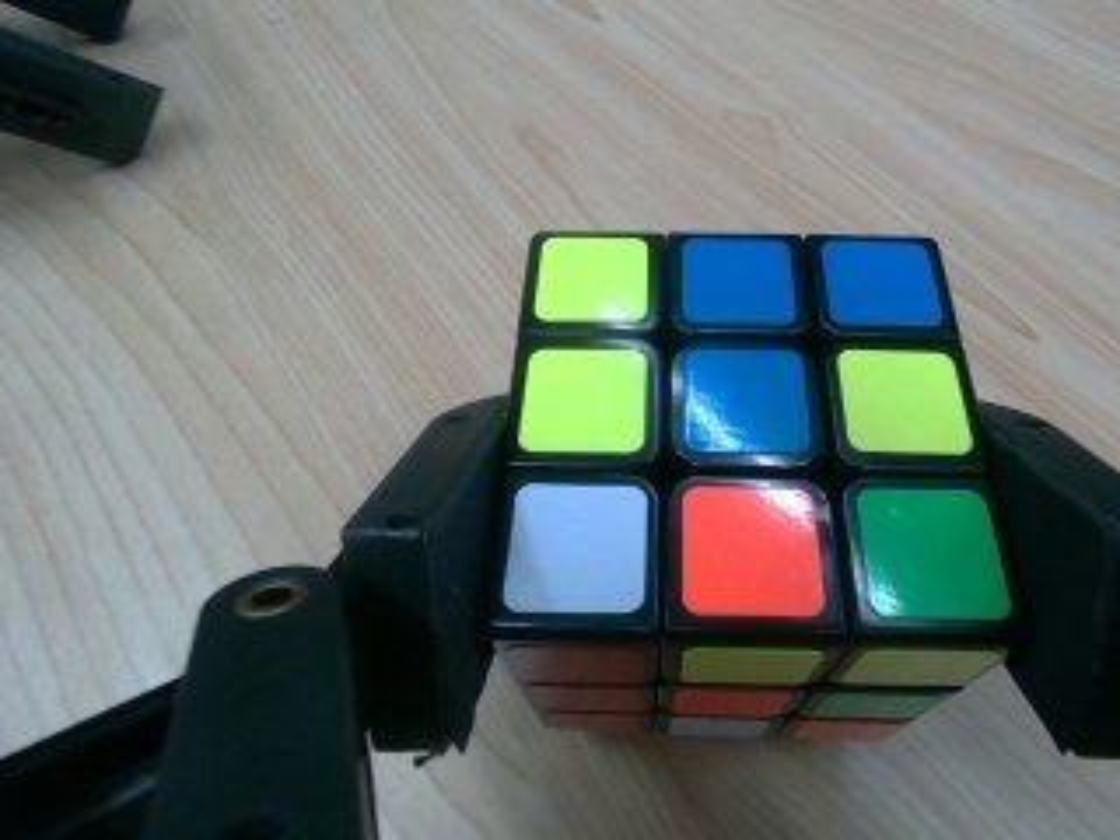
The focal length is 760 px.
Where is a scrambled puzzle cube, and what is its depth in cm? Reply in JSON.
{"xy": [754, 582], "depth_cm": 7.0}
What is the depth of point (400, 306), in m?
0.186
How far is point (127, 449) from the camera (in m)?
0.161
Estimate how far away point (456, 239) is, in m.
0.199
